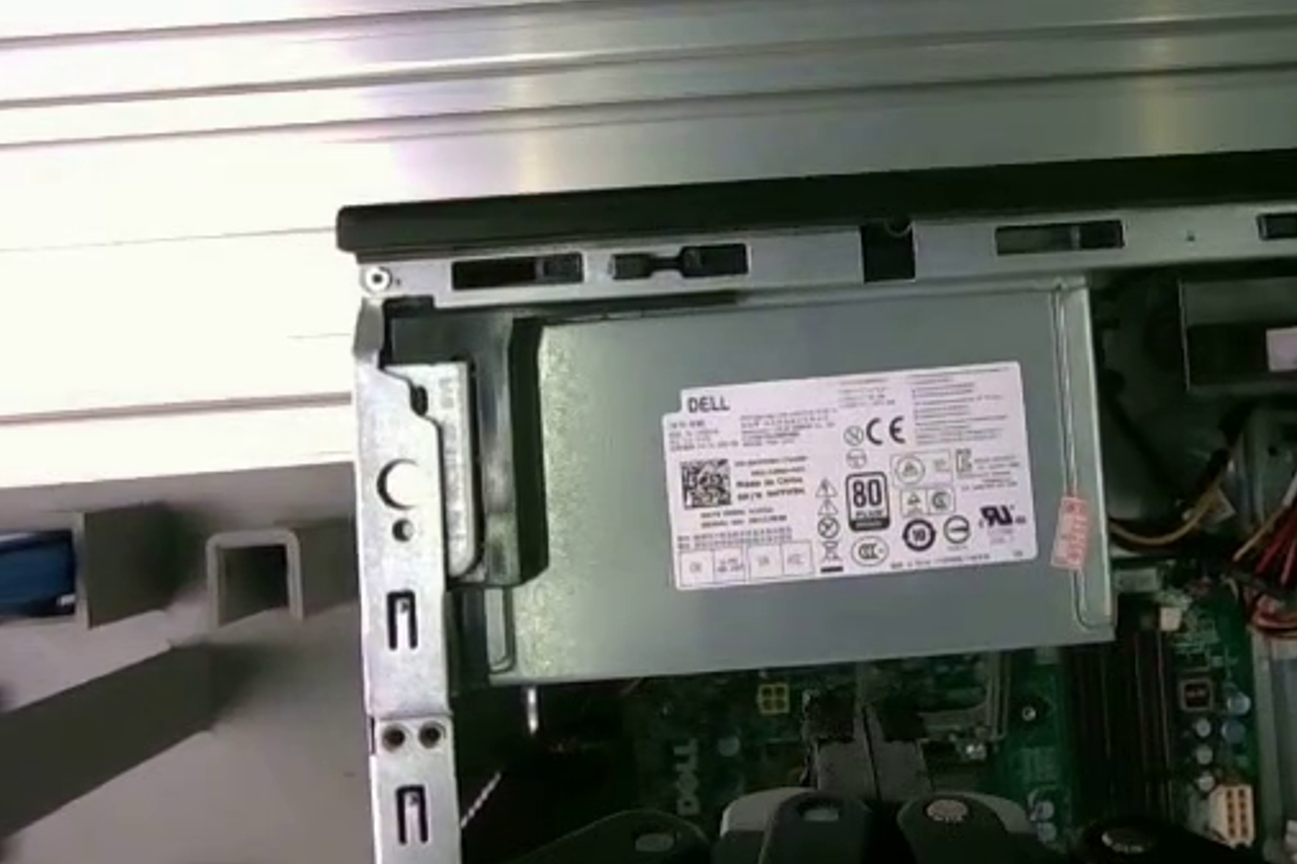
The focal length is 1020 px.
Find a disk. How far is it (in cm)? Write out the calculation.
Location: (19, 570)
Edges: (28, 534), (28, 616)
Apparent size = 616 − 534 = 82 px
True size ≈ 2.5 cm
Distance from the camera = focal length × true size / apparent size = 1020 × 2.5 / 82 = 31.1 cm
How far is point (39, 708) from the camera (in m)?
0.282
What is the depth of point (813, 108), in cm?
38.0
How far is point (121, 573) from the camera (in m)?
0.340
